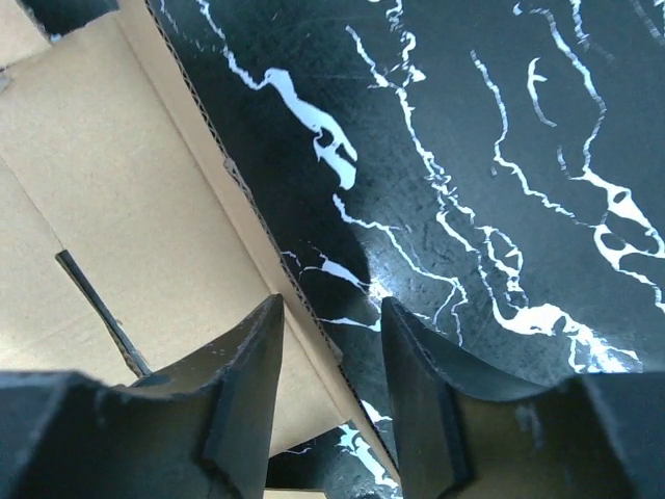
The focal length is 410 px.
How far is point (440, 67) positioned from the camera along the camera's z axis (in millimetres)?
155

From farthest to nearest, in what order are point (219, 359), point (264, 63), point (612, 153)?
point (612, 153) → point (264, 63) → point (219, 359)

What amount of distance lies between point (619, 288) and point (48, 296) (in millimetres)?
243

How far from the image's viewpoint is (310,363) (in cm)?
17.5

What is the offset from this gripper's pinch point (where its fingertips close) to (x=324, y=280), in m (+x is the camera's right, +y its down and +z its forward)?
(-0.003, -0.009, 0.018)

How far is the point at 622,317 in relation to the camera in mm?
189

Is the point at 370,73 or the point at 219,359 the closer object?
the point at 219,359

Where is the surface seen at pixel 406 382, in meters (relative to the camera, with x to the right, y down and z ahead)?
(0.017, 0.030, 0.096)

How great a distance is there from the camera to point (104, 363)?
16.3 centimetres

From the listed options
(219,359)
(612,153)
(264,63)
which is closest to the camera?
(219,359)

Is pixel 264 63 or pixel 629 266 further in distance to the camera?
pixel 629 266

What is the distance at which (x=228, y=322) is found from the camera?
0.544 feet

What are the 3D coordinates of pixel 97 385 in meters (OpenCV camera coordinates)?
(-0.023, 0.013, 0.039)

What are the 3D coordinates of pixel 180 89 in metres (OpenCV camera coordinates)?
(-0.056, -0.059, 0.145)

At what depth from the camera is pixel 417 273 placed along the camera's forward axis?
17.2cm

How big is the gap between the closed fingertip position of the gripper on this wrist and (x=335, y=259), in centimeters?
2.4

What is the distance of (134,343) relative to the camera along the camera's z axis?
16.3 cm

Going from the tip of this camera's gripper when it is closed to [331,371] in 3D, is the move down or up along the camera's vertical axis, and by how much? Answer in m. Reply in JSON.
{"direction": "down", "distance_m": 0.032}

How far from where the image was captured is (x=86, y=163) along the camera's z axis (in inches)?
5.73

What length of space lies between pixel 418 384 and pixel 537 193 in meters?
0.122

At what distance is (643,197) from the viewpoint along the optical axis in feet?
0.579

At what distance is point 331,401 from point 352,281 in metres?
0.056

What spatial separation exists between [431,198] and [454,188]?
10mm

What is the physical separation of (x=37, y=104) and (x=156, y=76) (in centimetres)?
4.1

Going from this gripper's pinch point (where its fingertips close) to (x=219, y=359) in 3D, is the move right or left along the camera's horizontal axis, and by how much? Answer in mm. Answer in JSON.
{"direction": "left", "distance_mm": 24}

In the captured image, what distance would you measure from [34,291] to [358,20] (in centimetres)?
15.8

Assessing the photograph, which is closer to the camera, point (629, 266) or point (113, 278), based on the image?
point (113, 278)
